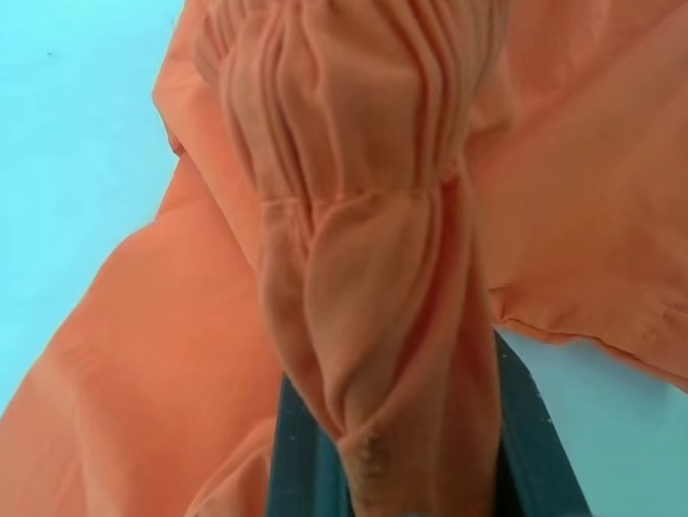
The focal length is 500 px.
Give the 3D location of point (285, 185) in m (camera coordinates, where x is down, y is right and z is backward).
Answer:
(-0.009, -0.007, -0.060)

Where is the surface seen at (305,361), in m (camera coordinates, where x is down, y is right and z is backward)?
(0.013, -0.005, -0.062)

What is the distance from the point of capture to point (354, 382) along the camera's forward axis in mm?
58

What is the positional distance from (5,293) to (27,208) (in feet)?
0.14

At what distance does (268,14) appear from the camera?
0.06m

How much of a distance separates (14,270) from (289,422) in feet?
0.76

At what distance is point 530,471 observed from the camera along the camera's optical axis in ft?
0.20

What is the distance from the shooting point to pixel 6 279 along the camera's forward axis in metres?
0.24

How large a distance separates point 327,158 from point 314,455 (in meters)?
0.04

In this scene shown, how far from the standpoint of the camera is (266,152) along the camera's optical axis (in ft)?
0.20

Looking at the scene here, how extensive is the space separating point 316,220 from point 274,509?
3.3cm

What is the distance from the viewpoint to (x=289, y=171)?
0.196ft

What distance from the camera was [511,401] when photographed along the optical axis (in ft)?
0.21

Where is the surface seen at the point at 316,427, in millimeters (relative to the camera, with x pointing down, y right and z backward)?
(21, -4, -63)

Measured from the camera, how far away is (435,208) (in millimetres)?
60

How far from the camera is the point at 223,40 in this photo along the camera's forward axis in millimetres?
64

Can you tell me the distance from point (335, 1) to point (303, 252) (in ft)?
0.10
